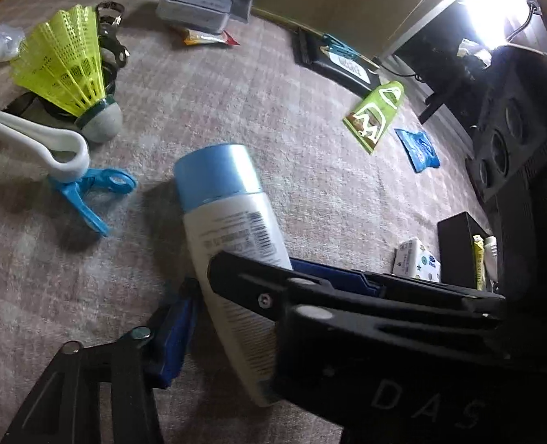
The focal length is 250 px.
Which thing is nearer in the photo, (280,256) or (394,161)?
(280,256)

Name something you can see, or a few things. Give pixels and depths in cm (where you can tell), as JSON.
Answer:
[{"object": "white strap", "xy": [12, 130]}, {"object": "light blue cap", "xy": [218, 176], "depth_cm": 11.6}]

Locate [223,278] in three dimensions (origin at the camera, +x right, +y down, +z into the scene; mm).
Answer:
(-19, 22, 95)

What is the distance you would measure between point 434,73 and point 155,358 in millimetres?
652

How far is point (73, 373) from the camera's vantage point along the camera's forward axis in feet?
0.152

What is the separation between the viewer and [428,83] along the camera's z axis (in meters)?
0.441

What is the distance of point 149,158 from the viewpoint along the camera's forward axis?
0.130 metres

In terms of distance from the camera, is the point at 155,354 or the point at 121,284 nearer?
the point at 155,354

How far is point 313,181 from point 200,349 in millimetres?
139

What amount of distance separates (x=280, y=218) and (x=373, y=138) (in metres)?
0.160

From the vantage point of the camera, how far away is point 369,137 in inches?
9.54

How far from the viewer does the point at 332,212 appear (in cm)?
18.6

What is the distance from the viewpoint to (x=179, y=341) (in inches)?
3.17

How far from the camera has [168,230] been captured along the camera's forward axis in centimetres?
12.5

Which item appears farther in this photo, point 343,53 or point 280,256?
point 343,53

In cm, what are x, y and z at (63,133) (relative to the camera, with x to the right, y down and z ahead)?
(-9.7, -4.2, 8.1)

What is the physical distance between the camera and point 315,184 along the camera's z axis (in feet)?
0.609

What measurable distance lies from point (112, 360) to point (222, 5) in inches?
10.63
